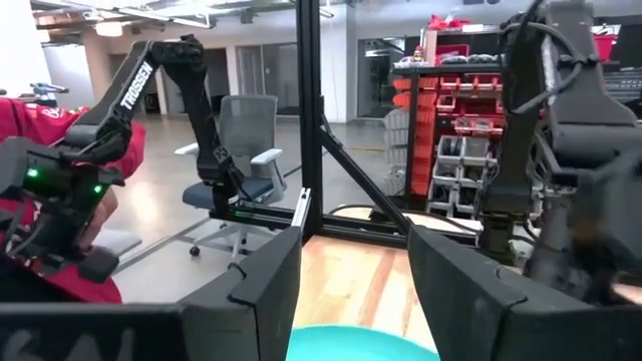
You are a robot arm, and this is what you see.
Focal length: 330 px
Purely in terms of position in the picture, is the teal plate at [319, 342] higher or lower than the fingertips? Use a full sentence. In the picture, the teal plate at [319, 342] appears lower than the fingertips.
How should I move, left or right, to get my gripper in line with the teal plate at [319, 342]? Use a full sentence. To grasp the teal plate at [319, 342], the jaws have to slide left.
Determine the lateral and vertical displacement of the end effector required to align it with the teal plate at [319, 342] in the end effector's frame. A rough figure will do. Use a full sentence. To center the teal plate at [319, 342] on the tool axis, the gripper moves 1 in left and 11 in down.
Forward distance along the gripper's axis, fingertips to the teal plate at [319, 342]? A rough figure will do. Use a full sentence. Along the tool axis, the teal plate at [319, 342] sits beyond the tool tip by 8 in.
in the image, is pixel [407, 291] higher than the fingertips No.
